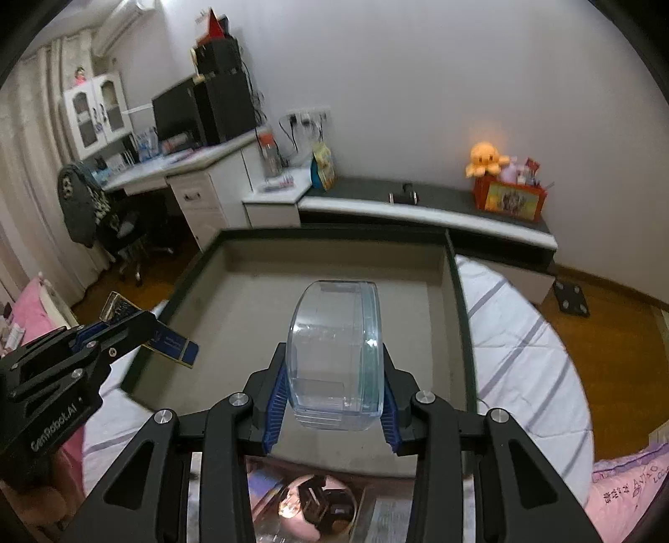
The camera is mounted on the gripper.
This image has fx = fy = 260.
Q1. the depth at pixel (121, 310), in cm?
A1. 12.0 cm

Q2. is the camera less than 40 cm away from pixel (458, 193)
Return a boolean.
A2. False

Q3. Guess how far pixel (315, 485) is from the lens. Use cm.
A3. 11.7 cm

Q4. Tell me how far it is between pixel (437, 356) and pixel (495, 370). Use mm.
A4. 59 mm

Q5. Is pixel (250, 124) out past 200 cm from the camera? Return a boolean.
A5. False

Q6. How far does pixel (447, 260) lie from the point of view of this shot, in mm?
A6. 240 mm

